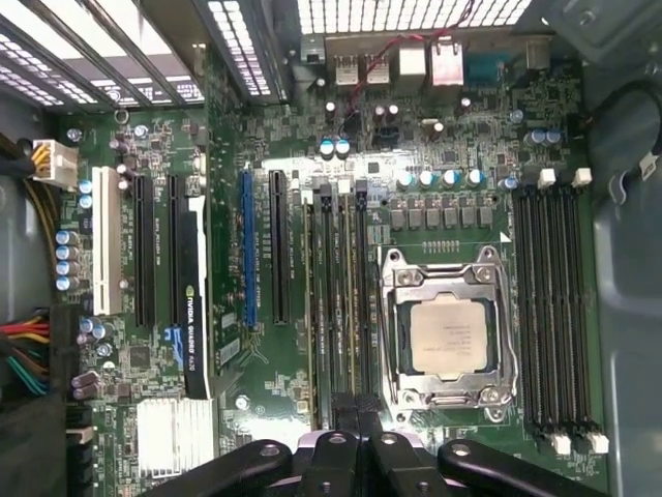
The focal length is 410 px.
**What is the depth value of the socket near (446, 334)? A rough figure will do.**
24 cm

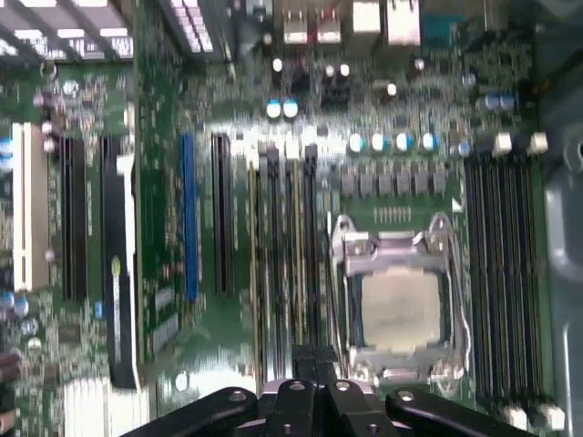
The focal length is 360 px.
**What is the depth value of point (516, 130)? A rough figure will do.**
21 cm

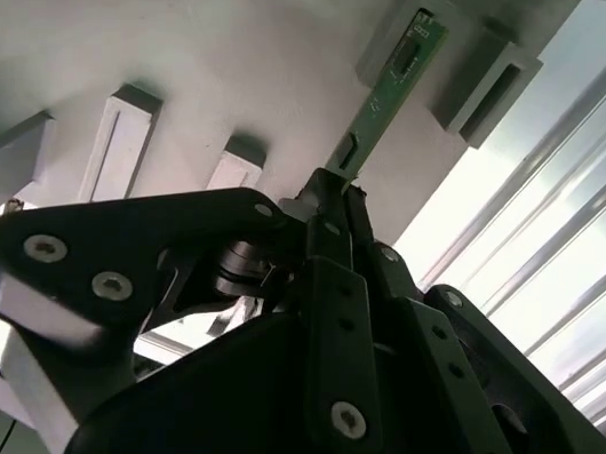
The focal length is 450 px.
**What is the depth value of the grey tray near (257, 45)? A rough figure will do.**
17 cm

